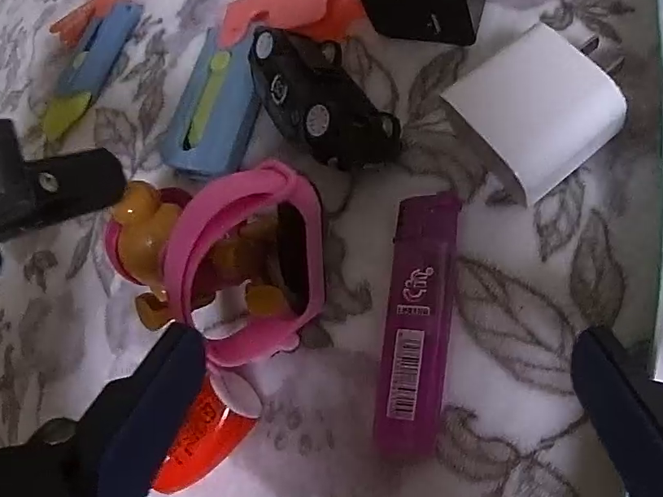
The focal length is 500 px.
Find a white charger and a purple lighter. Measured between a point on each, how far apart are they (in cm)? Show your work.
White charger: pixel (538, 111), depth ≈ 13.5 cm
Purple lighter: pixel (416, 323), depth ≈ 14.0 cm
Difference across the image ≈ 6.9 cm
Depth difference = 14.0 - 13.5 = 0.5 cm
Distance = √(difference across the image² + depth difference²) = √(6.9² + 0.5²) = 6.9 cm
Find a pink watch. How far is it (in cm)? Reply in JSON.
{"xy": [254, 266], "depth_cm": 14.8}
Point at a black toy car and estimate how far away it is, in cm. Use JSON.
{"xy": [319, 103], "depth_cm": 15.6}
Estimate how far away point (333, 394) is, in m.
0.150
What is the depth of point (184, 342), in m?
0.094
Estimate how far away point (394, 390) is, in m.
0.135
